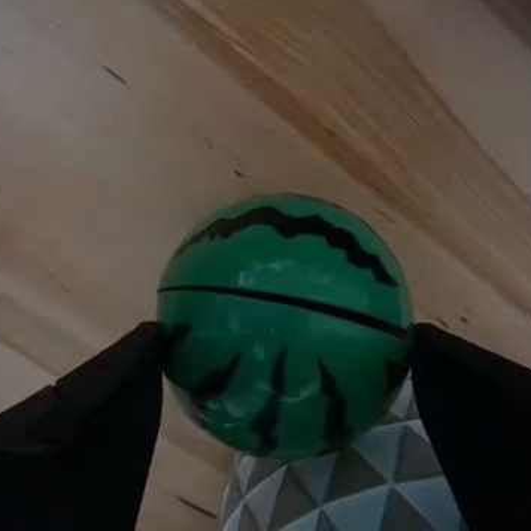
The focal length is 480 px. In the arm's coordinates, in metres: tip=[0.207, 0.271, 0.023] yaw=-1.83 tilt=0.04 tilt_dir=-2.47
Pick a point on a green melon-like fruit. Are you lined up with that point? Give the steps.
Green melon-like fruit: pixel (285, 330)
Going straight down, the gripper lands at: (288, 351)
Offset right in the image: about -0.002 m
Offset up in the image: about 0.012 m
Image right, in the arm's axes = (cos(yaw), sin(yaw)) = (cos(-1.83), sin(-1.83)) = (-0.256, -0.967)
Image up, in the arm's axes = (-sin(yaw), cos(yaw)) = (0.967, -0.256)
Move = offset right * image right + offset up * image up = -0.002 * (-0.256, -0.967) + 0.012 * (0.967, -0.256) = (0.012, -0.001) m
Goal = tip + move = (0.207, 0.271) + (0.012, -0.001) = (0.219, 0.270) m
Distance to move = sqrt(0.012^2 + (-0.001)^2) = 0.012 m
Lined up (within 0.02 m)? 0.012 < 0.02, so yes
